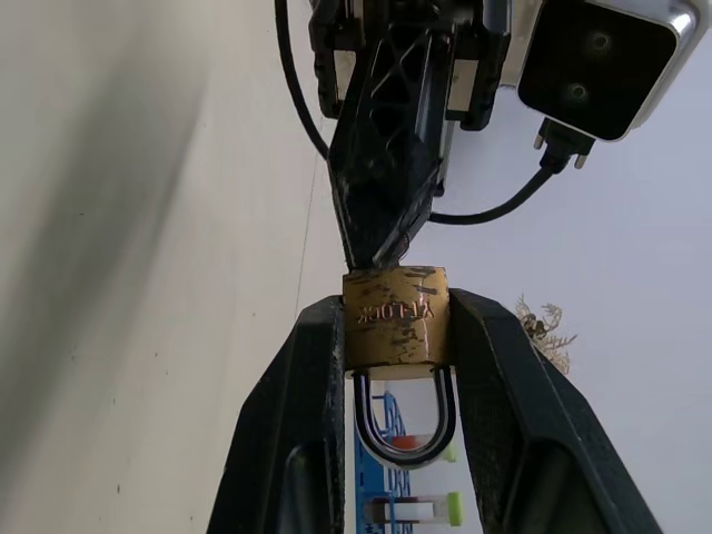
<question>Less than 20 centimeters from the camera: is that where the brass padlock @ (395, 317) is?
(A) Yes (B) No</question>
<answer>(A)</answer>
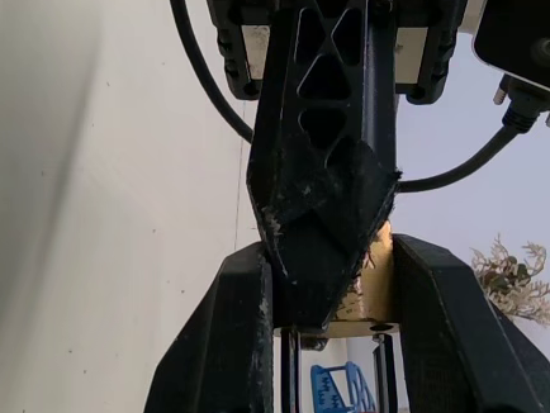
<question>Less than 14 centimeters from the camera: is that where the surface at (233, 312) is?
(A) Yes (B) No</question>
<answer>(A)</answer>
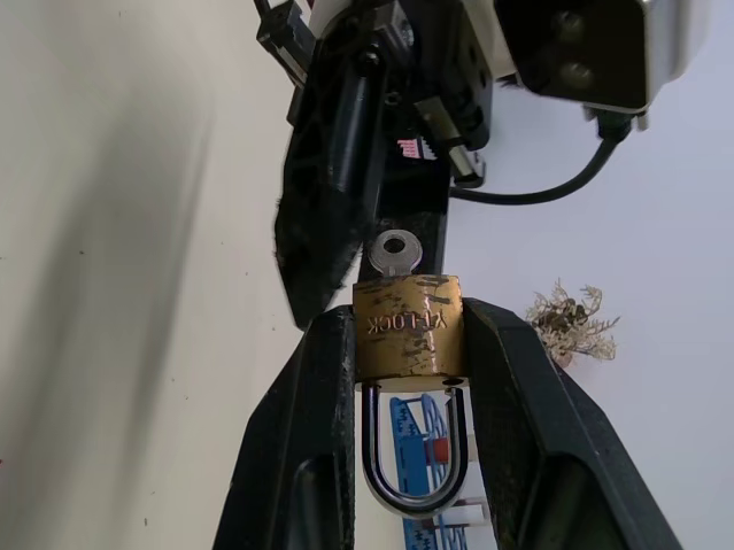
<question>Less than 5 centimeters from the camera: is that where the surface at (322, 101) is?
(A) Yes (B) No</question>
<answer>(B)</answer>
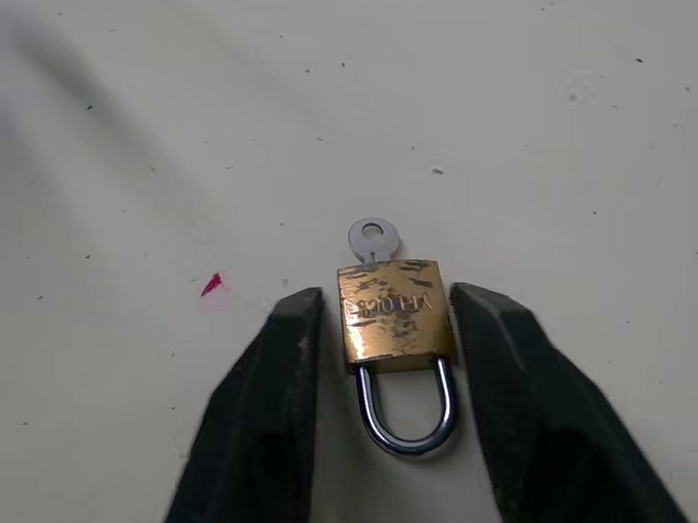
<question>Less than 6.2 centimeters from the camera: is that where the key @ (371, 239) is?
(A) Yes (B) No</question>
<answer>(B)</answer>
